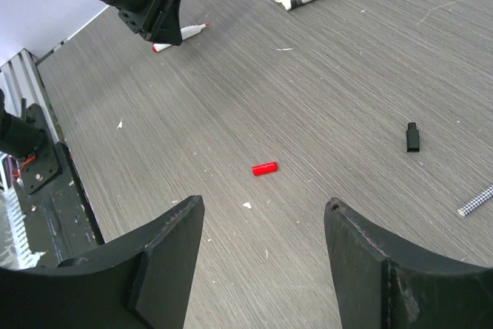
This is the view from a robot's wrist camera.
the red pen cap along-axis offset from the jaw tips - 0.17 meters
